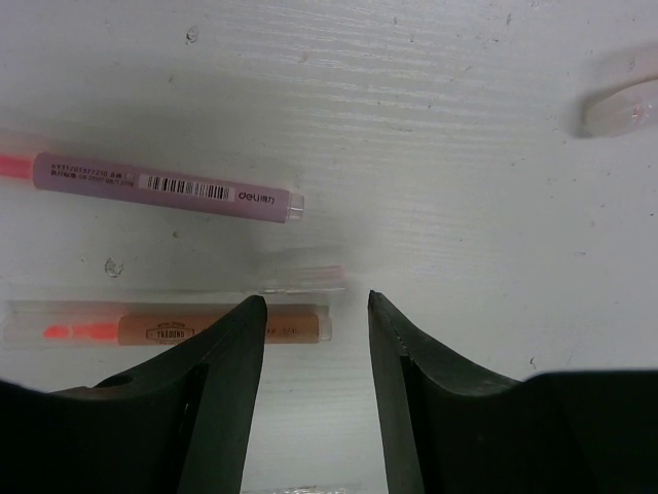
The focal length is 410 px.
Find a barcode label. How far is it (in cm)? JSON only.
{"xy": [162, 184], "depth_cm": 12.4}
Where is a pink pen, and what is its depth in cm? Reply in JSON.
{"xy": [74, 175], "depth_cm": 11.9}
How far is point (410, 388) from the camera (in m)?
0.073
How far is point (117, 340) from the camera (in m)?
0.150
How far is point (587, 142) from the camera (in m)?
0.149
